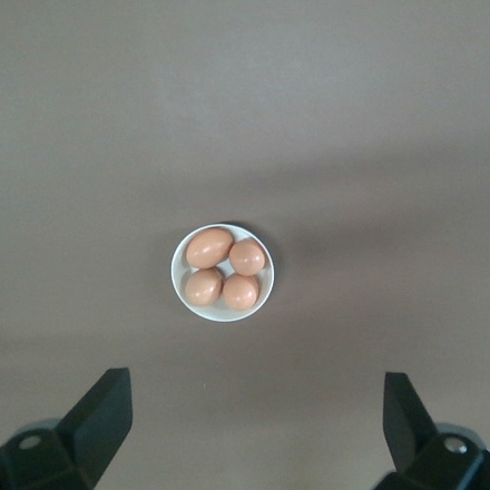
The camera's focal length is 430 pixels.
In which direction and by how much should the end effector translate sideways to align with the brown egg at x=209, y=247?
Left: 79 mm

lateral offset of the bowl at x=216, y=312 from the gripper fingers?
Left: 74 mm

Depth estimate for the brown egg at x=209, y=247, please.
501 mm

